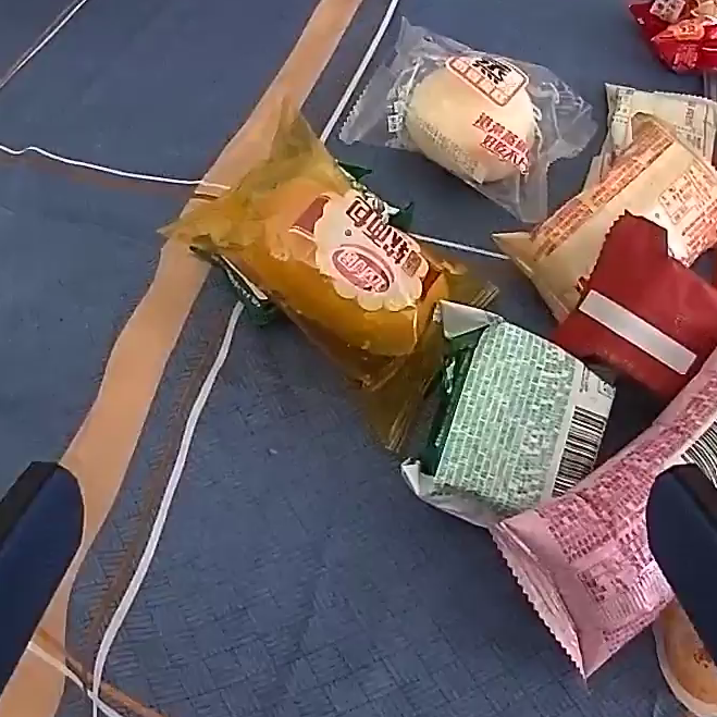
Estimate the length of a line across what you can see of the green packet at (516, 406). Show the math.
Real size ≈ 6.3 cm
Opposite edges: (483, 527), (536, 335)
Size in the image = √((536 − 483)² + (527 − 335)²) = 199 px
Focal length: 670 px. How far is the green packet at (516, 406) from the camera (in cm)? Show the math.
Depth = focal length × real size / size in the image = 670 × 6.3 / 199 = 21.2 cm
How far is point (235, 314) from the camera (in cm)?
26.5
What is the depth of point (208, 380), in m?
0.249
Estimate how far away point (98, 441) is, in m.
0.237
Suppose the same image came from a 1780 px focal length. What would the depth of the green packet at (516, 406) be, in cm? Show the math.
Depth = focal length × real size / size in the image = 1780 × 6.3 / 199 = 56.4 cm
